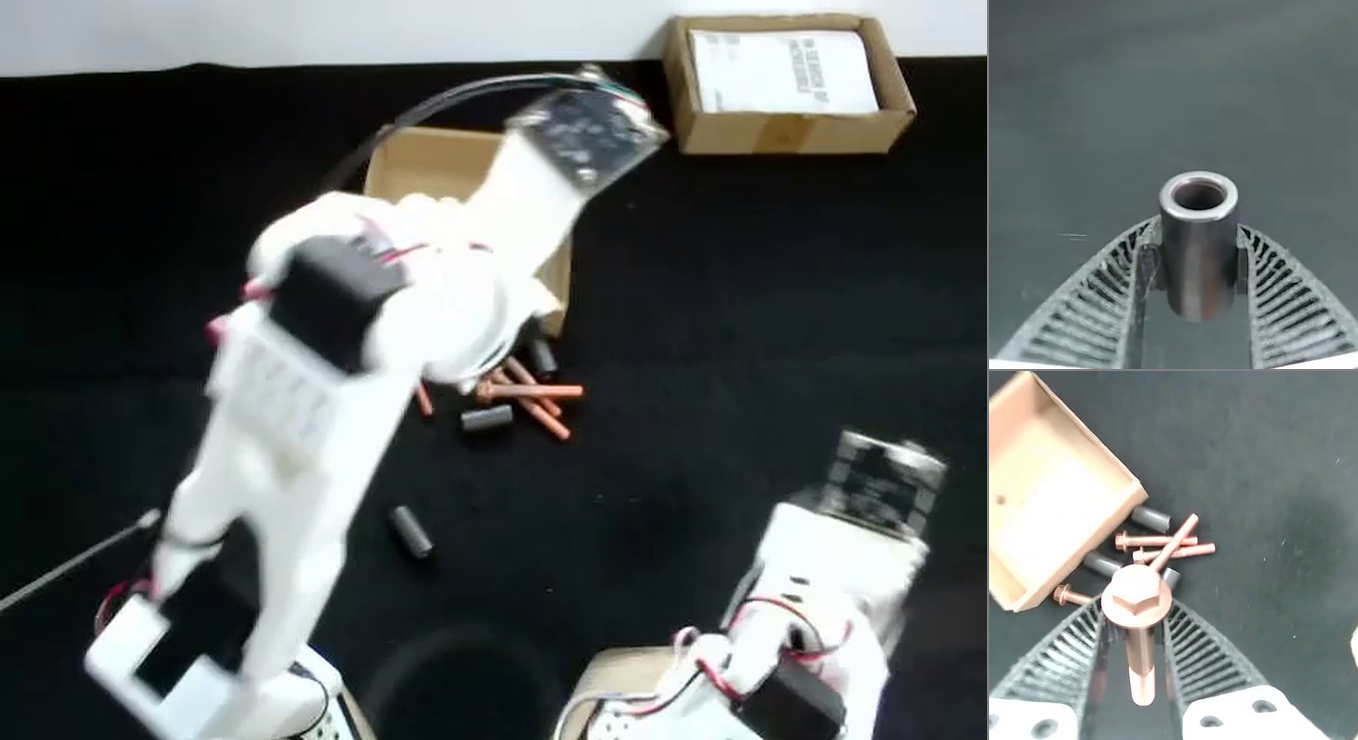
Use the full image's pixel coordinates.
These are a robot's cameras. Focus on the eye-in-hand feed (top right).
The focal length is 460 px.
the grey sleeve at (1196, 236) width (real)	0.8 inches.
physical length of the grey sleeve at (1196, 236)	1.6 inches.
